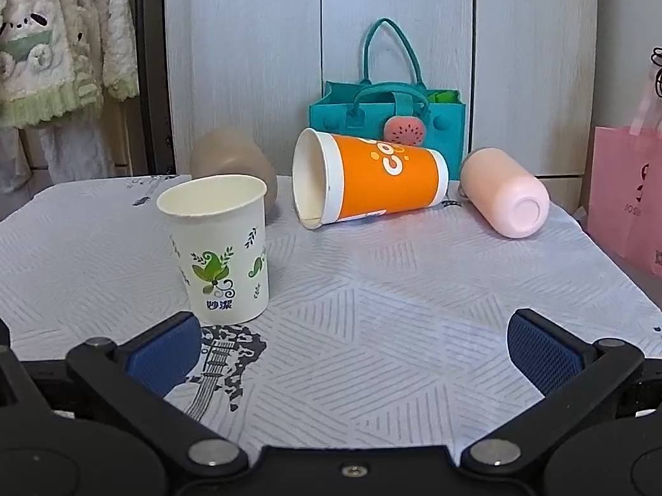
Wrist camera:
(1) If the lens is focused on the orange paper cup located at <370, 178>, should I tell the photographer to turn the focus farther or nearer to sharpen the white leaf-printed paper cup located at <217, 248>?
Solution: nearer
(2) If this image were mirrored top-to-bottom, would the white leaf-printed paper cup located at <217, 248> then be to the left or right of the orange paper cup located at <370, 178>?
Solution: left
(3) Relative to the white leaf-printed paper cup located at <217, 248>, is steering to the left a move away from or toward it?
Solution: toward
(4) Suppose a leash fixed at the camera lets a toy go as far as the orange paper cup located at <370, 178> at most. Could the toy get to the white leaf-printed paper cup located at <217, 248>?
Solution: yes
